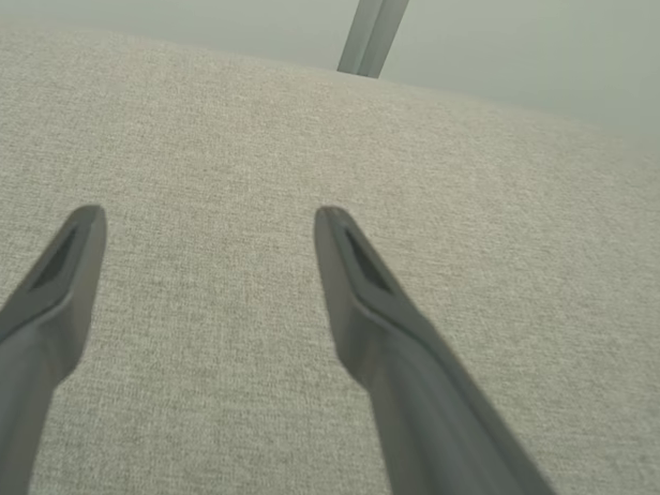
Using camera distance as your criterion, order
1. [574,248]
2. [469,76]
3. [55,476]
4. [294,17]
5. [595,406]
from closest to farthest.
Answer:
1. [55,476]
2. [595,406]
3. [574,248]
4. [294,17]
5. [469,76]

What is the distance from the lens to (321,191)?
293 mm

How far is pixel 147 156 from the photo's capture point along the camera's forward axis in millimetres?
269

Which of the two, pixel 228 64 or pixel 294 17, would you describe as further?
pixel 294 17

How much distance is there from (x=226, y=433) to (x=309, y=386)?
0.123 ft

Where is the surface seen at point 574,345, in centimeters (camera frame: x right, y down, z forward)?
(10.5, 4.1, 26.4)

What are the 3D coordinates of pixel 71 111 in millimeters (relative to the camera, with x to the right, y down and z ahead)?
(-151, -81, 282)

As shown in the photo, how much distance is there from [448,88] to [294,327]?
0.699 m

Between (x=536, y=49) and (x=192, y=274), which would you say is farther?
(x=536, y=49)

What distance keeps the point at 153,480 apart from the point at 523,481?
0.132 m

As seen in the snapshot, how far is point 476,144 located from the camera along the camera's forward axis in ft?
1.293

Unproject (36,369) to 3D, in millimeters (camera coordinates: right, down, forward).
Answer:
(-42, 18, 70)

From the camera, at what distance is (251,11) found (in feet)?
2.283

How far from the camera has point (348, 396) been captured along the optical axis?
20.7cm

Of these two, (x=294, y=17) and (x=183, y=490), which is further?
(x=294, y=17)

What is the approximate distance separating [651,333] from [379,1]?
0.576 meters

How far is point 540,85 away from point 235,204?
725 millimetres

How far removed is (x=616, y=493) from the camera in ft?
0.725

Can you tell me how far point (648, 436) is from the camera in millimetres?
243

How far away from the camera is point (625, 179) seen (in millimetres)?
418

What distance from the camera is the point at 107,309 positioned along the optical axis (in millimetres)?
195

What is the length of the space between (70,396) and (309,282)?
0.369 feet

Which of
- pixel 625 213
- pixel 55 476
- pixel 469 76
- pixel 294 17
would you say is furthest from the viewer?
pixel 469 76
